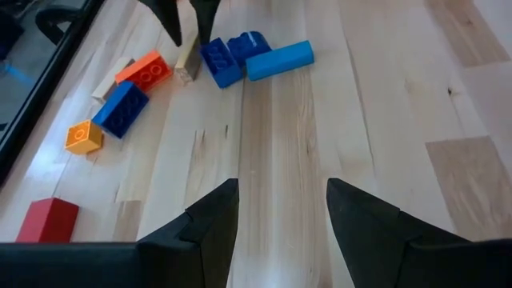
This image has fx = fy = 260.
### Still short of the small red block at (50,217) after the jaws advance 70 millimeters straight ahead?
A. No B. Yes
B

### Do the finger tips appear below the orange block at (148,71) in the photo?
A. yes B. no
A

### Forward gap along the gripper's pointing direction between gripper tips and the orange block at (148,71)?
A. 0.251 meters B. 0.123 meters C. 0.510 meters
A

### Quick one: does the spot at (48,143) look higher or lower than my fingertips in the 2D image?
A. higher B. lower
A

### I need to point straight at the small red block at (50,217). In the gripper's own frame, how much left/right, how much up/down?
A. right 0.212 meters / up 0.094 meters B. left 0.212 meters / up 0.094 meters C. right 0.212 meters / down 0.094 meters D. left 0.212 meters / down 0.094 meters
D

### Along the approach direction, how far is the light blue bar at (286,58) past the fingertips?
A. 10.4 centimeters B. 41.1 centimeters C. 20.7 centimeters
C

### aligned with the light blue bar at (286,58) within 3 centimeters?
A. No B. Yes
A

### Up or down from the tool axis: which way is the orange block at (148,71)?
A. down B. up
B

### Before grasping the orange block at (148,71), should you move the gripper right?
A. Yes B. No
B

